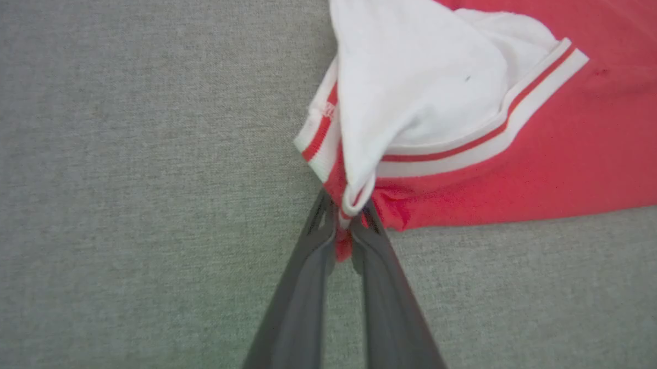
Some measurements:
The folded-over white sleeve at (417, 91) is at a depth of 3.8 in.
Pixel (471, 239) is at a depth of 4.8 in.
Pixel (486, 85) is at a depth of 4.1 in.
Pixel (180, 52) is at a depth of 5.3 in.
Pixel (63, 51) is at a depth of 5.2 in.
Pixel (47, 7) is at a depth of 5.5 in.
